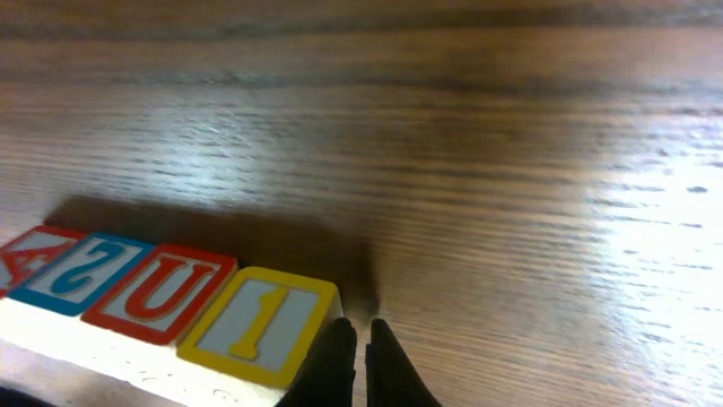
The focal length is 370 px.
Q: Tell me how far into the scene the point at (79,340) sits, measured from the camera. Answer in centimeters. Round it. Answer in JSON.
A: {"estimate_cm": 10}
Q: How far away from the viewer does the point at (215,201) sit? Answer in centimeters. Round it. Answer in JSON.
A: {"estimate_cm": 10}
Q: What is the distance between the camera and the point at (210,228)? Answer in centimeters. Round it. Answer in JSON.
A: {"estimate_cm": 10}
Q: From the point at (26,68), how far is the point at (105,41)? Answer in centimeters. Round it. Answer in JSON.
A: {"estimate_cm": 3}
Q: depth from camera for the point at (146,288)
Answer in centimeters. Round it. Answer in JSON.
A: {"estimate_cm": 10}
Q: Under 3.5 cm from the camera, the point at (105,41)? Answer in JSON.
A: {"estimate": false}
